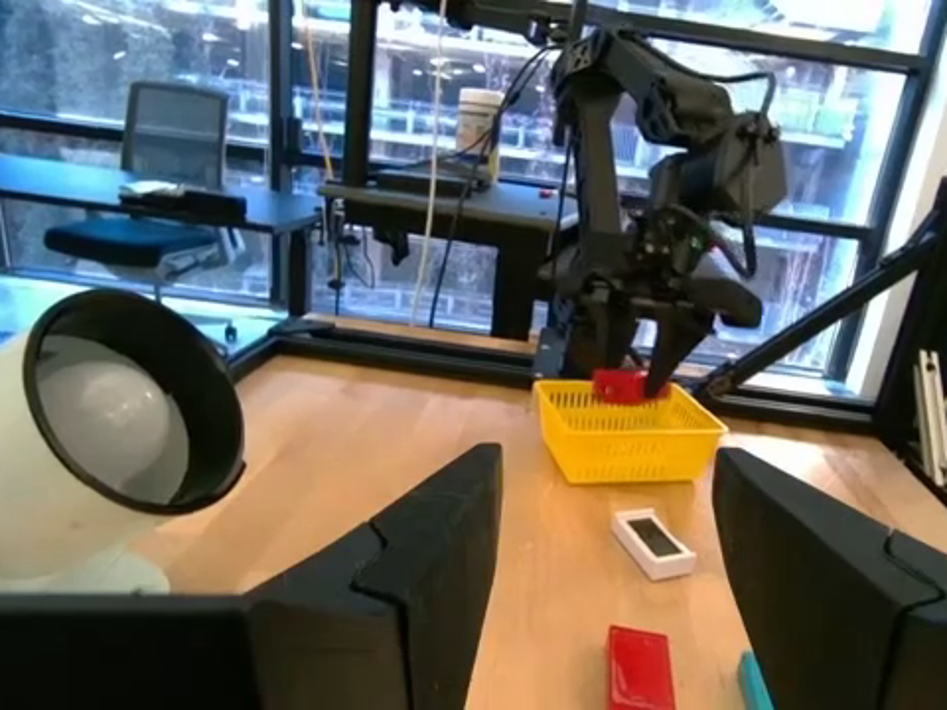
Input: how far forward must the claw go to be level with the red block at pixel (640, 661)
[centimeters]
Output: About 17.5 cm along the axis.
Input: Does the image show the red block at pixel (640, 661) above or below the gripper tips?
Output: In the image, the red block at pixel (640, 661) is below the gripper tips.
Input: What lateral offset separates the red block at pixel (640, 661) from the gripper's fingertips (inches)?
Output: Just about 1.6 in to the right.
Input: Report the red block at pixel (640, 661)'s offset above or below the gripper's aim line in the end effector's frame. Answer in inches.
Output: Move the gripper 8.6 in down.
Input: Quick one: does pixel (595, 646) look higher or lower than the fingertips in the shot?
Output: In the shot, pixel (595, 646) appears lower than the fingertips.
